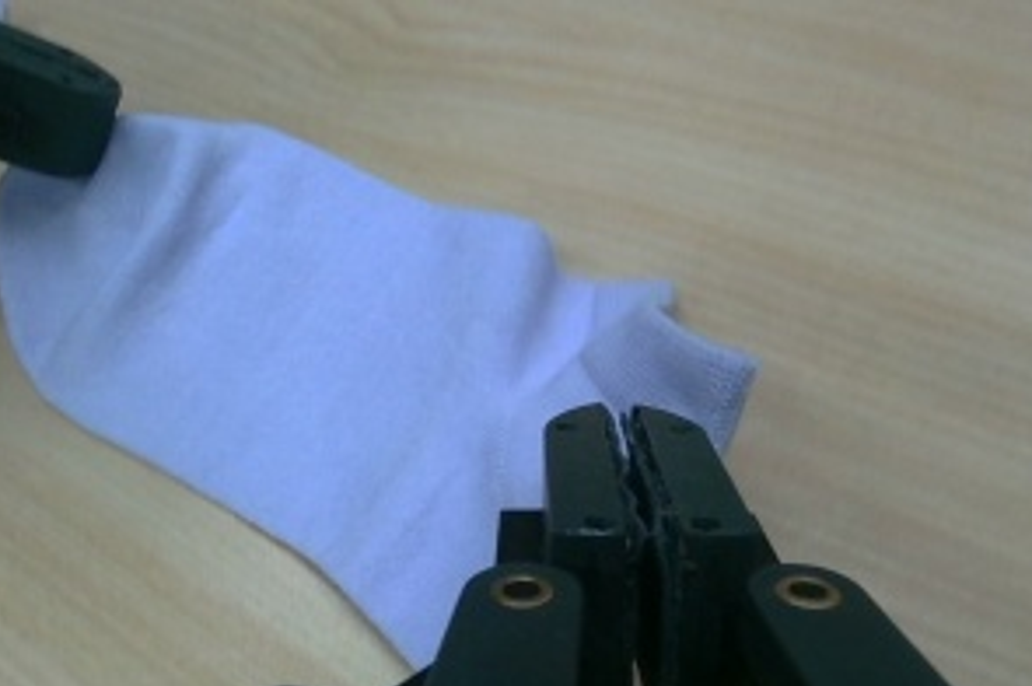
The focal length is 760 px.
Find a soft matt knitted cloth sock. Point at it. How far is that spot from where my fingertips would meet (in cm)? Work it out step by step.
Where the fingertips would meet: pixel (611, 463), depth ≈ 11.2 cm
Soft matt knitted cloth sock: pixel (323, 337), depth ≈ 16.5 cm
Ahead = object depth - fingertip depth = 16.5 - 11.2 = 5.3 cm
Right of the fingertips ≈ -5.8 cm
Down from the fingertips ≈ -2.4 cm
Total distance = sqrt(ahead^2 + right^2 + down^2) = sqrt(5.3^2 + (-5.8)^2 + (-2.4)^2) = 8.2 cm
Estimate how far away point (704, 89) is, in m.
0.205
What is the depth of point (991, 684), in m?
0.120
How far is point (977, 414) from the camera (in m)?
0.146
